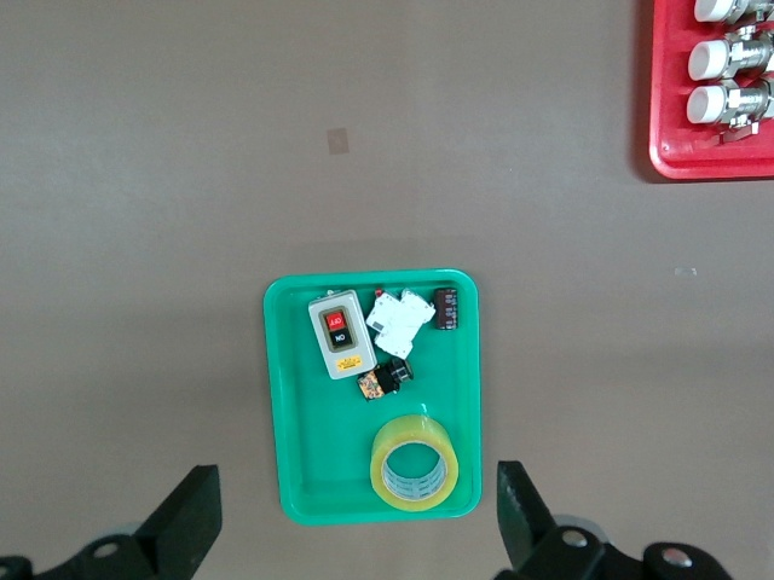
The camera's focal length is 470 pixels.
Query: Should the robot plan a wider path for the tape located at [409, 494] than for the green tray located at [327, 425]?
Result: no
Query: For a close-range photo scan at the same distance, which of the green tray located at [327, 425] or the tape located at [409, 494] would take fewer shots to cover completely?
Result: the tape
